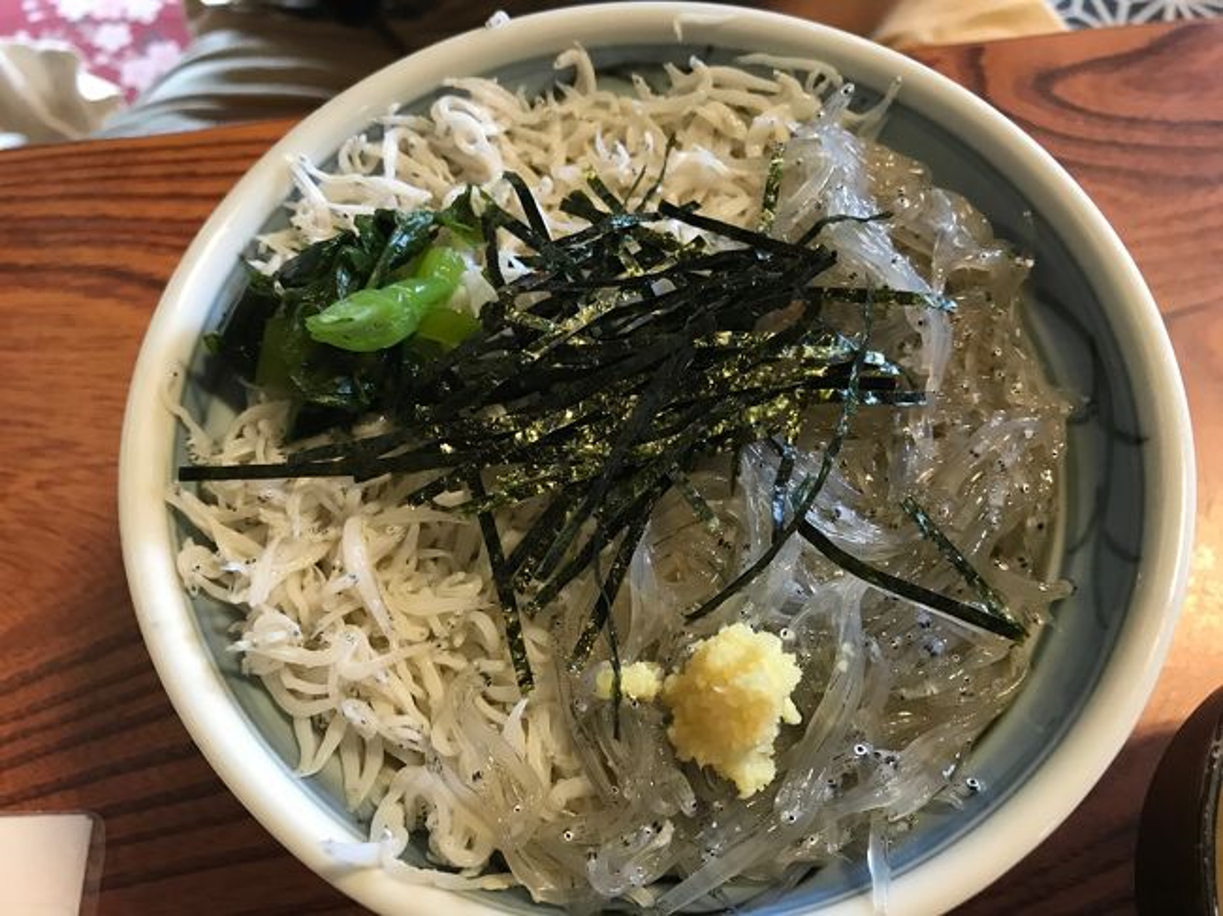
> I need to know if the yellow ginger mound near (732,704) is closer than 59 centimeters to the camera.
yes
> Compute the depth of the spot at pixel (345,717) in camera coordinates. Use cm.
30.2 centimeters or so.
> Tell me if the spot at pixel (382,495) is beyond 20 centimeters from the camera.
yes
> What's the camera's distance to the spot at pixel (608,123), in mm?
It's about 350 millimeters away.
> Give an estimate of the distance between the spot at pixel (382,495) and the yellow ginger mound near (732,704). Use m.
My estimate is 0.078 meters.
